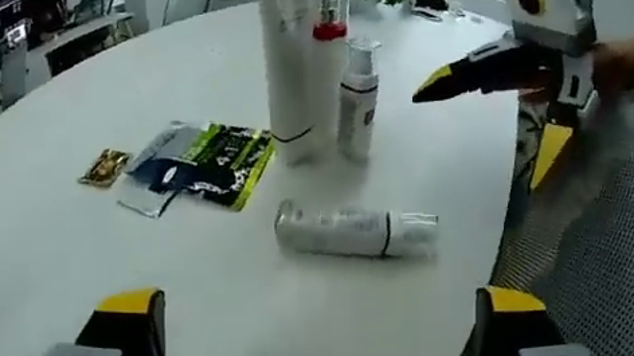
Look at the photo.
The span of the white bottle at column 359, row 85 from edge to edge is 1.3 inches.
